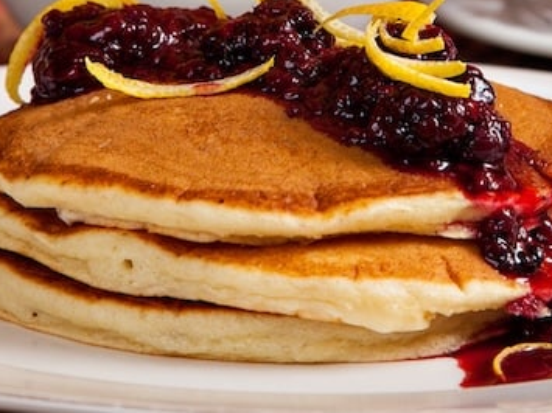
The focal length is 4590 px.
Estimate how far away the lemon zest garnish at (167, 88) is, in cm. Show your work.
Edges: (86, 70), (271, 70)
Actual size ≈ 3.4 cm
Apparent size = 271 - 86 = 185 px
Depth = focal length · actual size / apparent size = 4590 · 3.4 / 185 = 84.4 cm
